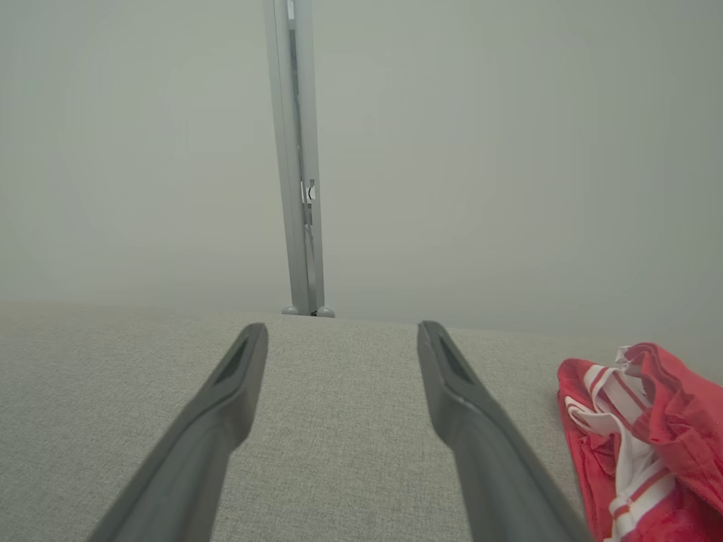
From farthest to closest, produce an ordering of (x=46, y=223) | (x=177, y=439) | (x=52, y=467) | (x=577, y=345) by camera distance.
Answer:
1. (x=46, y=223)
2. (x=577, y=345)
3. (x=52, y=467)
4. (x=177, y=439)

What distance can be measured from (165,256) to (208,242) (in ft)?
0.39

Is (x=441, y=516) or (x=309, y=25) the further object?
(x=309, y=25)

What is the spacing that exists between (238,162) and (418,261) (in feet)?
1.25

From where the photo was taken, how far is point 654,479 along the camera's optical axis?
8.15 inches

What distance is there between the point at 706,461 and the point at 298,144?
64.1 cm

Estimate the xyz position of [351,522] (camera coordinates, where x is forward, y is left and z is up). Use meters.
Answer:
(0.210, 0.006, -0.143)

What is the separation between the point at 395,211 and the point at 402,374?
379 millimetres

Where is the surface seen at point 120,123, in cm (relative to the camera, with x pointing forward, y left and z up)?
(68.3, 47.2, 29.0)

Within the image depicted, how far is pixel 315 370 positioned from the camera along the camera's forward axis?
34.5 centimetres

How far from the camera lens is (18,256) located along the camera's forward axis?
2.853 ft

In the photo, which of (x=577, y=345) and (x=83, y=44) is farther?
(x=83, y=44)

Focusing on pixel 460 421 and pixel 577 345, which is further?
pixel 577 345

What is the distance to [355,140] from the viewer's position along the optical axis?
0.63 metres

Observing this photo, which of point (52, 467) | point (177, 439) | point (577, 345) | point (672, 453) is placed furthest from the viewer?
point (577, 345)

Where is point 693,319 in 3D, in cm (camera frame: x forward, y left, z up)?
(61.8, -53.5, -7.8)

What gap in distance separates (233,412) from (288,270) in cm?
66.7

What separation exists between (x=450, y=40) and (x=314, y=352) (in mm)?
497

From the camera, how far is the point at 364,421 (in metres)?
0.28

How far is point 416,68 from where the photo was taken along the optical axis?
57.7 cm

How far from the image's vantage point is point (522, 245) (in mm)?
638

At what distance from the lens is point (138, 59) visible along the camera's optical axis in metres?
0.63

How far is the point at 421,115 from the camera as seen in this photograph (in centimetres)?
60.0
